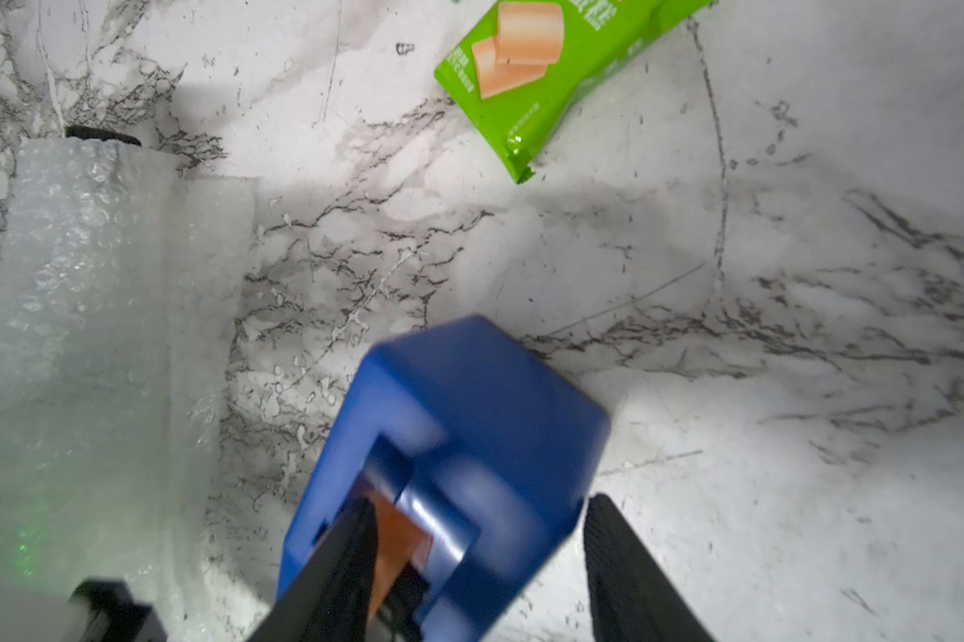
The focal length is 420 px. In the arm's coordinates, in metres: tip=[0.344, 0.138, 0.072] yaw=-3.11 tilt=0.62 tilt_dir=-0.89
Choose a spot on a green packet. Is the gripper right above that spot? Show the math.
Green packet: pixel (571, 35)
Going straight down, the gripper lands at: (477, 527)
Gap right in the image ≈ 0.013 m
Gap up in the image ≈ 0.124 m
Image right, in the arm's axes = (cos(yaw), sin(yaw)) = (cos(-3.11), sin(-3.11)) = (-1.000, -0.032)
Image up, in the arm's axes = (-sin(yaw), cos(yaw)) = (0.032, -1.000)
Move = gap right * image right + gap up * image up = 0.013 * (-1.000, -0.032) + 0.124 * (0.032, -1.000) = (-0.009, -0.124) m
New position = tip + move = (0.344, 0.138) + (-0.009, -0.124) = (0.335, 0.014) m
Distance to move = sqrt((-0.009)^2 + (-0.124)^2) = 0.124 m
Lined up (within 0.02 m)? 0.124 >= 0.02, so no
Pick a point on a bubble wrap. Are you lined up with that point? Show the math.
Bubble wrap: pixel (84, 314)
Going straight down, the gripper lands at: (477, 527)
Gap right in the image ≈ -0.225 m
Gap up in the image ≈ 0.038 m
Image right, in the arm's axes = (cos(yaw), sin(yaw)) = (cos(-3.11), sin(-3.11)) = (-1.000, -0.032)
Image up, in the arm's axes = (-sin(yaw), cos(yaw)) = (0.032, -1.000)
Move = gap right * image right + gap up * image up = -0.225 * (-1.000, -0.032) + 0.038 * (0.032, -1.000) = (0.226, -0.031) m
New position = tip + move = (0.344, 0.138) + (0.226, -0.031) = (0.570, 0.107) m
Distance to move = sqrt(0.226^2 + (-0.031)^2) = 0.228 m
Lined up (within 0.02 m)? 0.228 >= 0.02, so no
